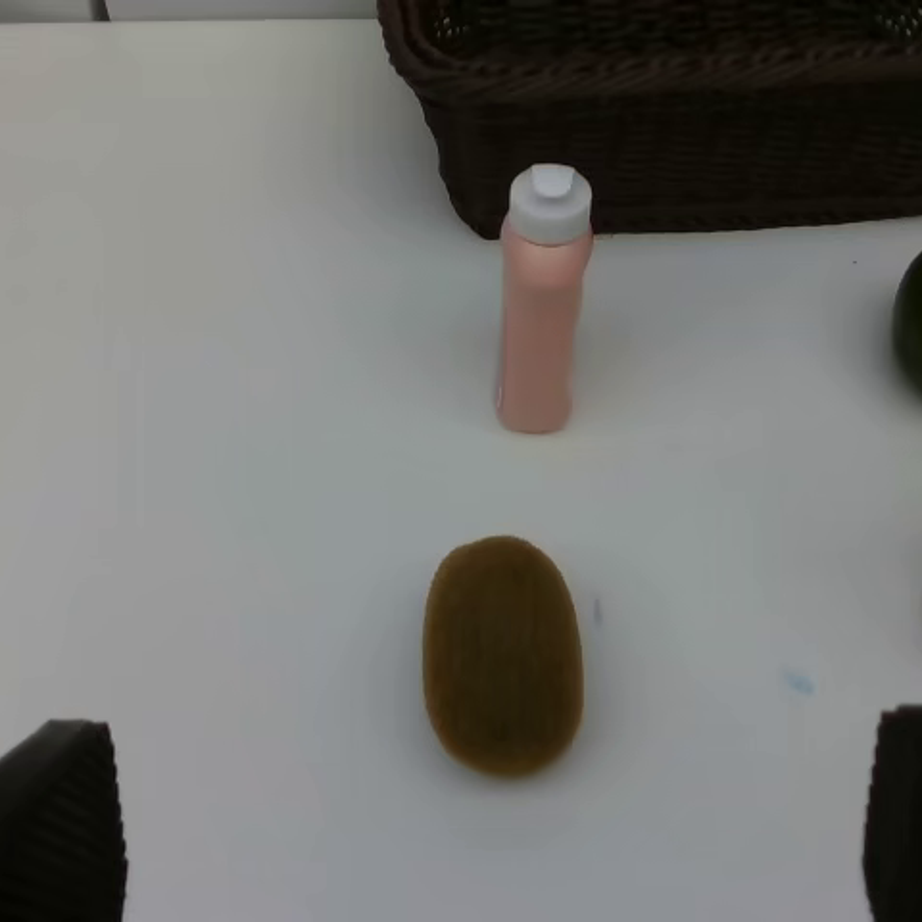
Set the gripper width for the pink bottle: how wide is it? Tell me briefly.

About 2.7 cm, judging by the image.

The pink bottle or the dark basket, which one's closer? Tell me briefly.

The pink bottle.

